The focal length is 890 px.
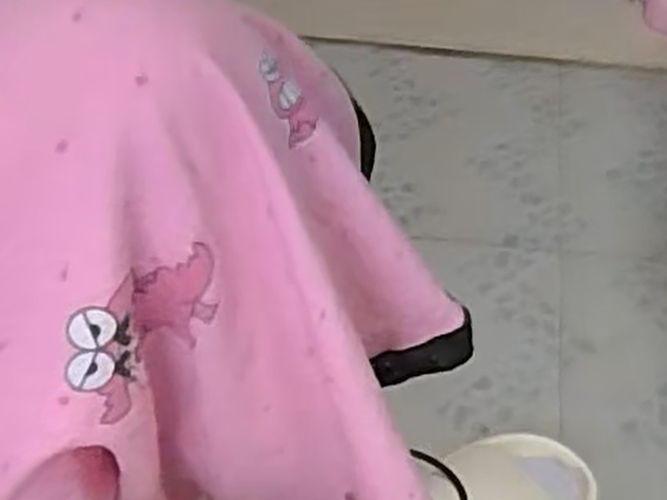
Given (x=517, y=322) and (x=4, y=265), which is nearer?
(x=4, y=265)

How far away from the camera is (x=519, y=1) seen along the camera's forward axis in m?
1.21

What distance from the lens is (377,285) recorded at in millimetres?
416

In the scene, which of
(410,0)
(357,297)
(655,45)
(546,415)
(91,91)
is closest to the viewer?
(91,91)

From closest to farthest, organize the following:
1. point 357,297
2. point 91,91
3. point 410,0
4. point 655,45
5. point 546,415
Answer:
point 91,91 < point 357,297 < point 546,415 < point 655,45 < point 410,0

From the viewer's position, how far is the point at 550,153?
0.98 meters

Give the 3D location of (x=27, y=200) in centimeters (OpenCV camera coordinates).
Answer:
(-9.3, -1.6, 30.0)

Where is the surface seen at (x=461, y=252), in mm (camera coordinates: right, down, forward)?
(126, 2, 864)

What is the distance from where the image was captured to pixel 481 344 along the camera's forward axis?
2.595ft

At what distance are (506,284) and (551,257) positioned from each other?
63mm

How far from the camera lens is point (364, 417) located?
0.38 metres

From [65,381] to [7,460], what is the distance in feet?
0.12

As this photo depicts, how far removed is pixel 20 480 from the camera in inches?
12.81

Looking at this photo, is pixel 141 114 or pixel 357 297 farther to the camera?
pixel 357 297

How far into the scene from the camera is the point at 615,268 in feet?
2.74

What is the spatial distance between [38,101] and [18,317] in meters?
0.07

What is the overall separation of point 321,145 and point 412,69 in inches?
29.36

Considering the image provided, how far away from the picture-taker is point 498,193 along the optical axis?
925 mm

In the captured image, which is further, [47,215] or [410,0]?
[410,0]

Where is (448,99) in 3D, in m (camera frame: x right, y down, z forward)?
(0.135, -0.175, 1.022)

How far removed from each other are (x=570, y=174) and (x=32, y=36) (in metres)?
0.73

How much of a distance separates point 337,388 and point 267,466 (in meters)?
0.07

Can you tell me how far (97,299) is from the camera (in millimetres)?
309
